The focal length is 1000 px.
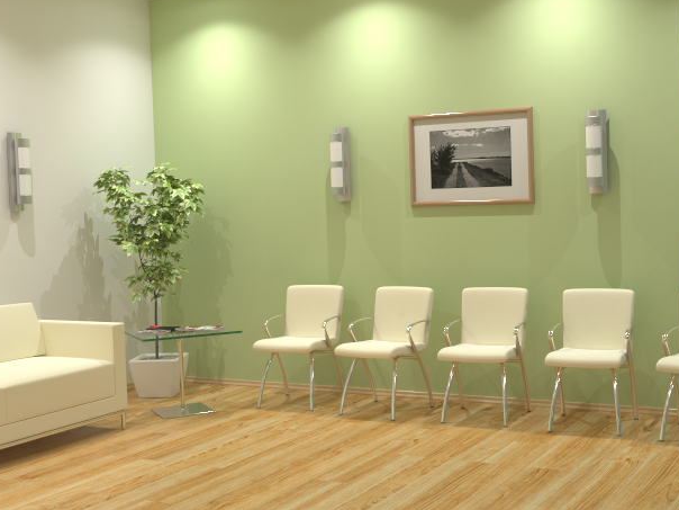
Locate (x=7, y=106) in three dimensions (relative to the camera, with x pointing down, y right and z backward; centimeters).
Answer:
(-110, -245, -752)

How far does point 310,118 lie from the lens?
26.5ft

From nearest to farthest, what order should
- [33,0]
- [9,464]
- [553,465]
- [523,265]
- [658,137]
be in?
1. [553,465]
2. [9,464]
3. [658,137]
4. [523,265]
5. [33,0]

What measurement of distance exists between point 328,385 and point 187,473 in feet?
8.01

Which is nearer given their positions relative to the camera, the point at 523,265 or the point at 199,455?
the point at 199,455

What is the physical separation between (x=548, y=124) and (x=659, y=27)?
101 cm

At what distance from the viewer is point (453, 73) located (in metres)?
7.40

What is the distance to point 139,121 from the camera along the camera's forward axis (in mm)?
8741

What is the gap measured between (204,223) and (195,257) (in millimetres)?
311

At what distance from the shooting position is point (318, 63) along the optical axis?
7994 millimetres

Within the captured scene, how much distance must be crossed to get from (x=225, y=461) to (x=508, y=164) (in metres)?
2.93

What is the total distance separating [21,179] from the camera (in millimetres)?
7480

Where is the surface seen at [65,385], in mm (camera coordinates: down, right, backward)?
(843, -1765, -6595)

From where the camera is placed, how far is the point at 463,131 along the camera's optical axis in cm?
738

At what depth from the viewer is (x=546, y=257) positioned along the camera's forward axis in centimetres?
712

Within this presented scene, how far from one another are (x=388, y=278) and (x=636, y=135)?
7.26 ft

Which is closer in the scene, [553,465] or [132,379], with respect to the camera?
[553,465]

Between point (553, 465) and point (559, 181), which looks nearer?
point (553, 465)

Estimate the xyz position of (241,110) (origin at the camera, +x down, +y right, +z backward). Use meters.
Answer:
(-1.21, -0.82, -8.41)

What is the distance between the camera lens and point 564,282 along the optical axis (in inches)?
278

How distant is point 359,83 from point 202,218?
1.89 m

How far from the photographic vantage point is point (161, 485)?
560 centimetres

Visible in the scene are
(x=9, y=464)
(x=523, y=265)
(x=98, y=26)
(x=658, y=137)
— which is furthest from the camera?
(x=98, y=26)
